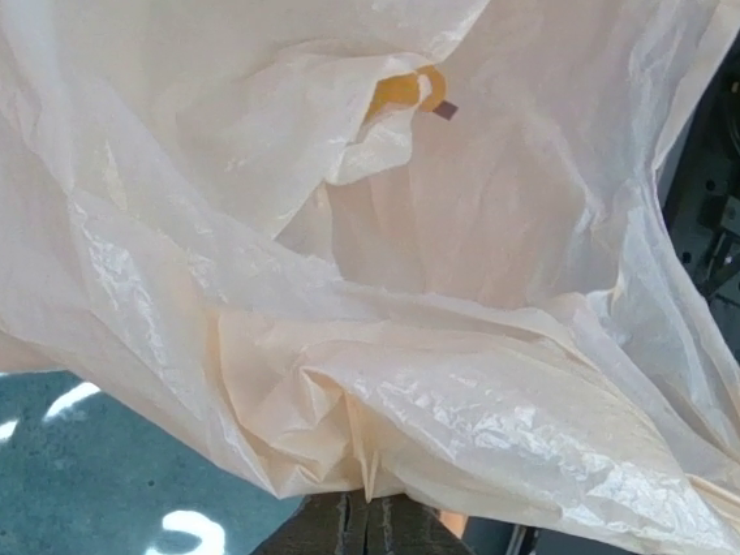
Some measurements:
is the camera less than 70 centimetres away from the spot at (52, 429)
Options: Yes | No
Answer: Yes
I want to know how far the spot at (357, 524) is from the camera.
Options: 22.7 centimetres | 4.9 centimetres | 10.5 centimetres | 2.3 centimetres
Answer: 10.5 centimetres
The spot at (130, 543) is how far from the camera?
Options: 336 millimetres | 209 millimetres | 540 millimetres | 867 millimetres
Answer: 336 millimetres
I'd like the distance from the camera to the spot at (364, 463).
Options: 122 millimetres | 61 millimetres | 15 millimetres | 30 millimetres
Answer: 122 millimetres
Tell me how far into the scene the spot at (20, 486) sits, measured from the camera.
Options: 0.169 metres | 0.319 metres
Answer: 0.319 metres
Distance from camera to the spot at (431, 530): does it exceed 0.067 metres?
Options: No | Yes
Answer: Yes
